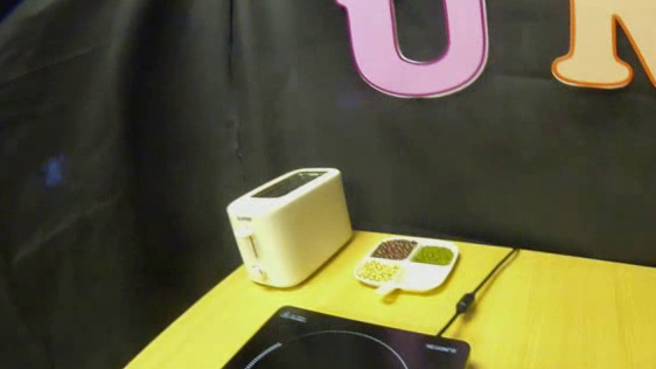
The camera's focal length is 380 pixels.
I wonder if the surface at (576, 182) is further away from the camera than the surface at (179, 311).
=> no
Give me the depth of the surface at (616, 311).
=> 14.6 inches
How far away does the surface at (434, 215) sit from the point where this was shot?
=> 25.5 inches
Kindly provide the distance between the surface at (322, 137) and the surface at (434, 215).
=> 11.0 inches
